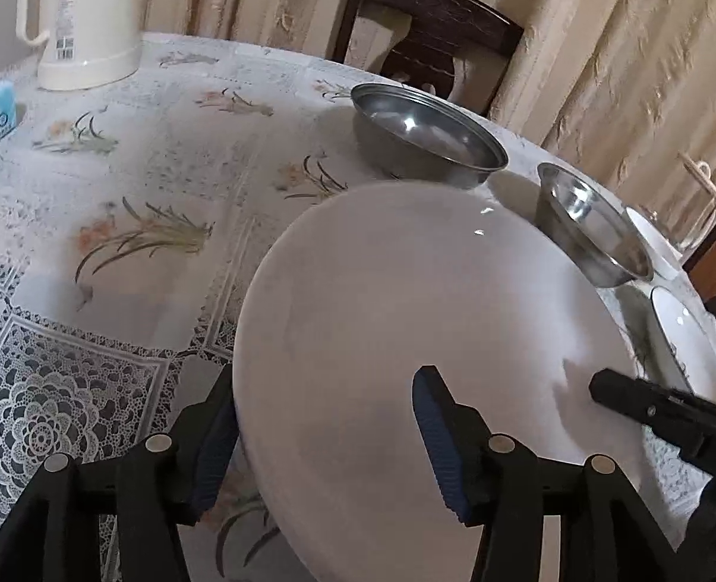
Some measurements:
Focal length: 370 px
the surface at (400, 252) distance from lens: 17 cm
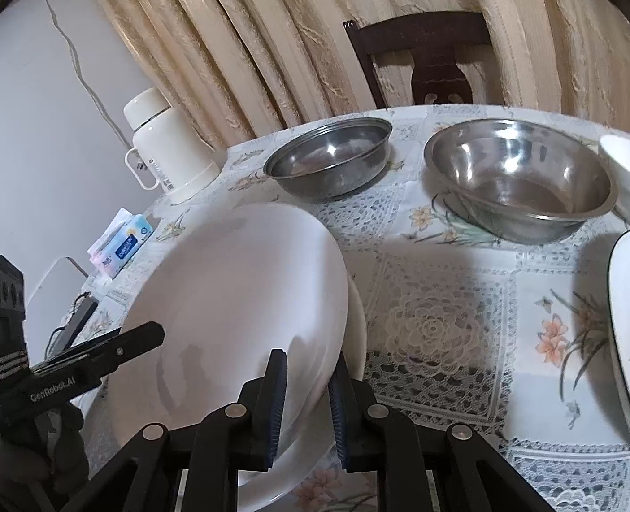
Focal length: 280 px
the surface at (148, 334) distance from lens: 16 cm
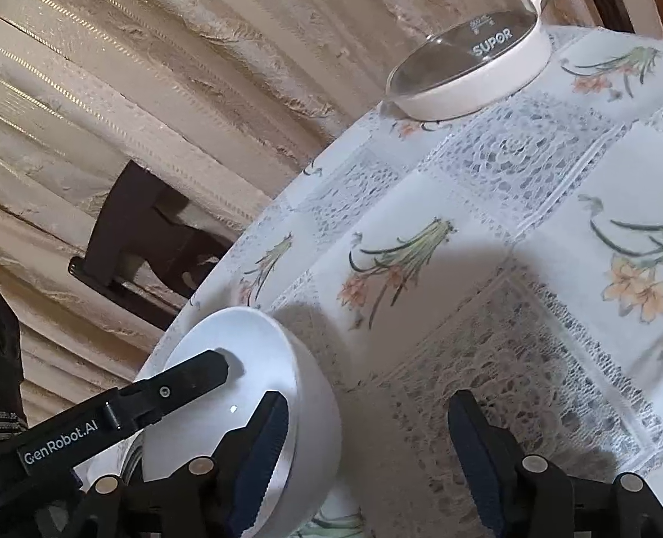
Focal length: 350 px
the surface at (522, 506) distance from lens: 5 cm
